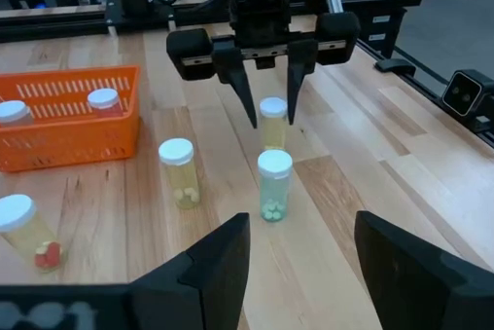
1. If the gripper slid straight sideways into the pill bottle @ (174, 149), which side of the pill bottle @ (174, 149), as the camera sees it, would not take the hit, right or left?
left
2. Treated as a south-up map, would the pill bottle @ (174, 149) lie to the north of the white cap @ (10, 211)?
no
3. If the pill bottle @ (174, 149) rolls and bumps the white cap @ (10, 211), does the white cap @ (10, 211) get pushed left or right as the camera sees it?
left
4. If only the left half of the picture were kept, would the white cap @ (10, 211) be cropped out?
no
